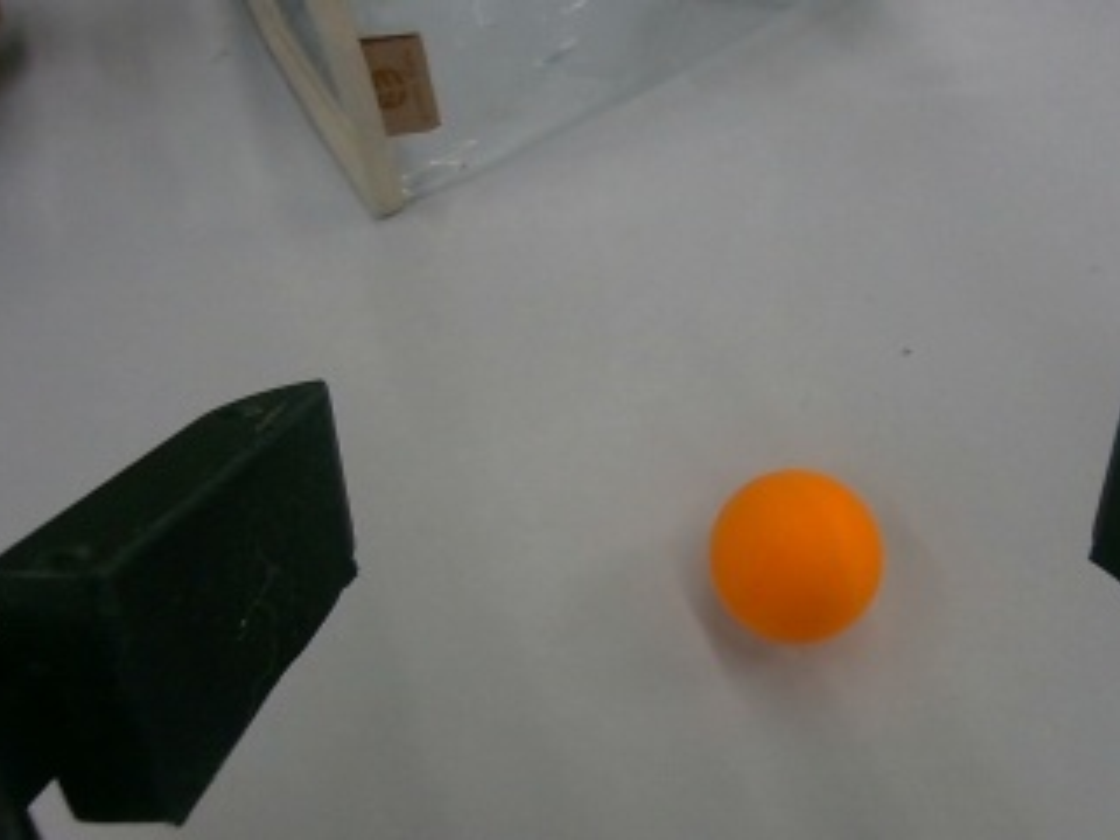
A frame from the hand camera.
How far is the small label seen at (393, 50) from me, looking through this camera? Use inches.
8.7 inches
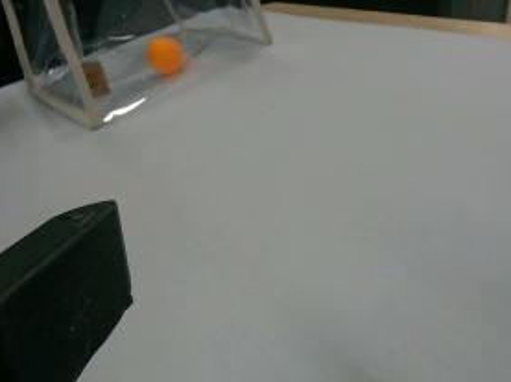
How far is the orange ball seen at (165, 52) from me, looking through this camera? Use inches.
18.0 inches
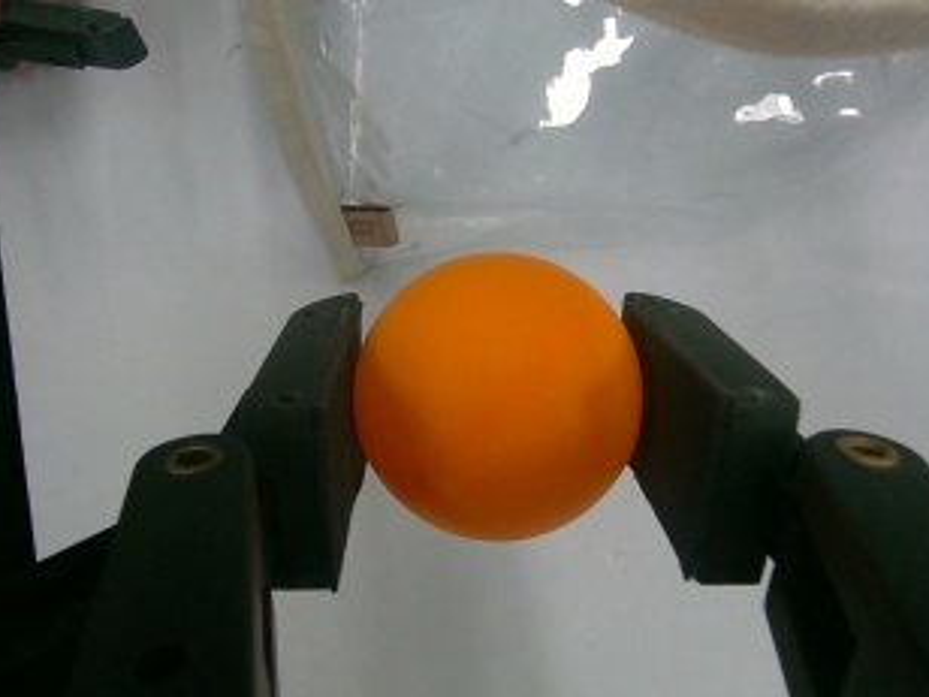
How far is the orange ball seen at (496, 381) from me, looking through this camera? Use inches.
3.4 inches
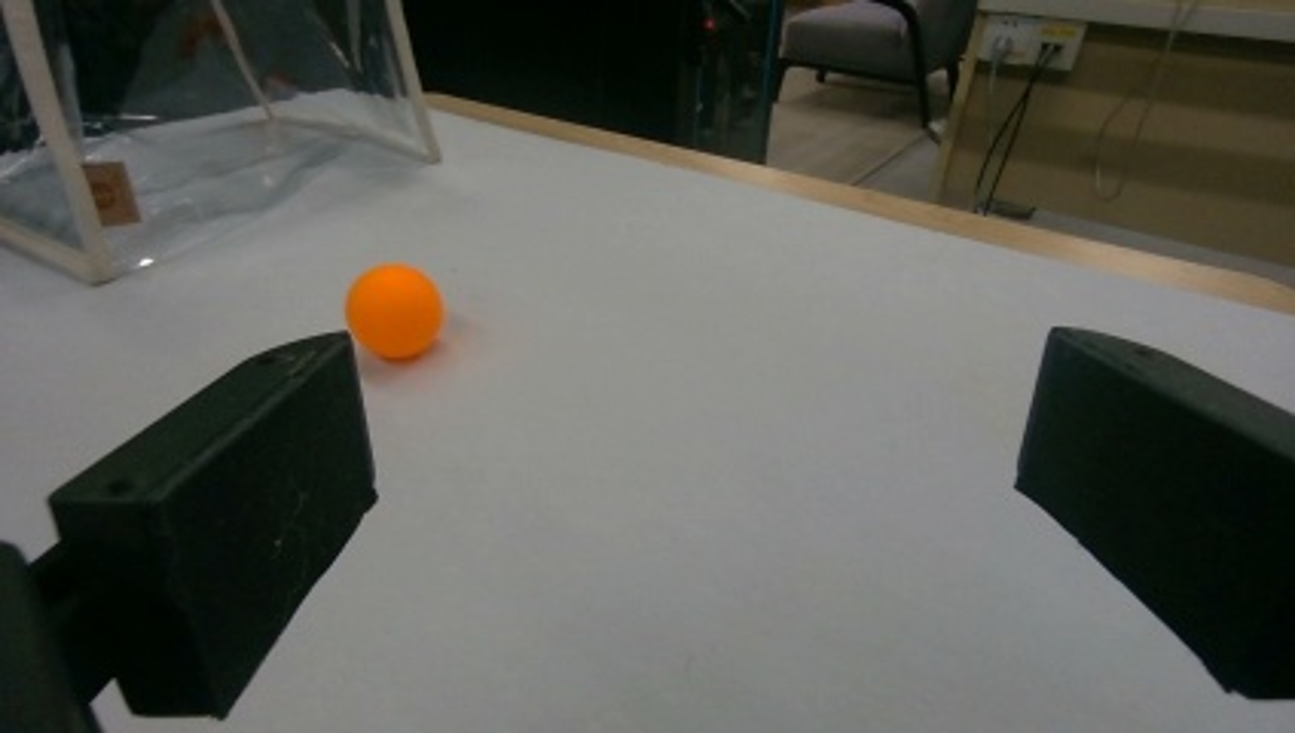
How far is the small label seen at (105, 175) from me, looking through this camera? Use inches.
13.0 inches
